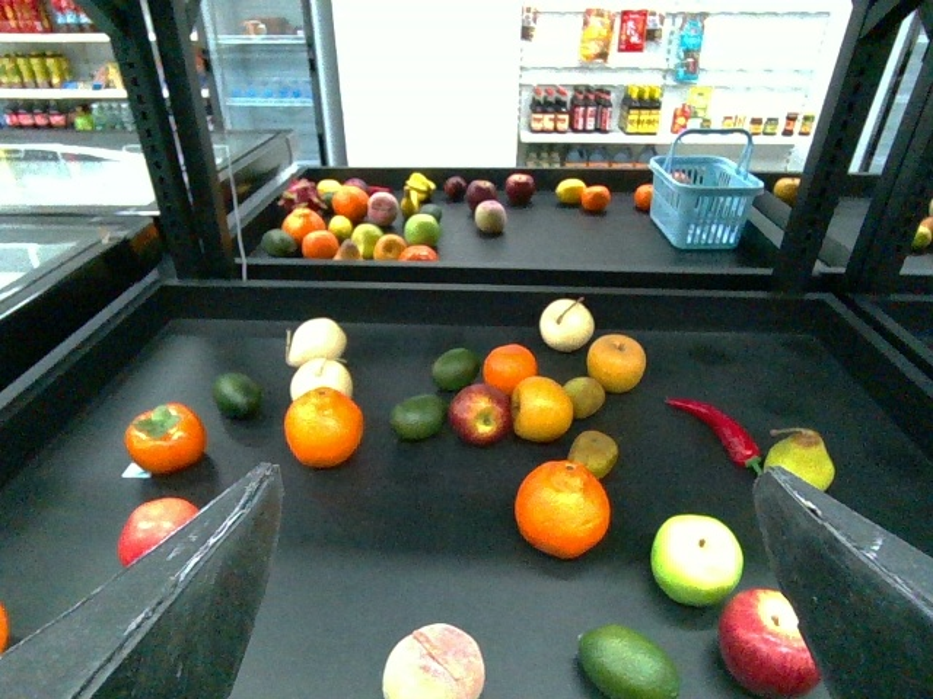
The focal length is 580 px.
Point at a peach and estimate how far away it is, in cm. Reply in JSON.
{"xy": [433, 661], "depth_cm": 44.6}
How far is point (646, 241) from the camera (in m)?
1.554
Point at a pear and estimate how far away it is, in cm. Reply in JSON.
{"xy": [799, 457], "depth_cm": 66.2}
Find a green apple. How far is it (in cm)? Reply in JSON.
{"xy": [697, 557], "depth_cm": 53.8}
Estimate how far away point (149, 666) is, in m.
0.065
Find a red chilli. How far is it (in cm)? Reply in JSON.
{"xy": [736, 440], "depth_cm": 74.6}
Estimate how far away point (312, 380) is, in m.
0.786
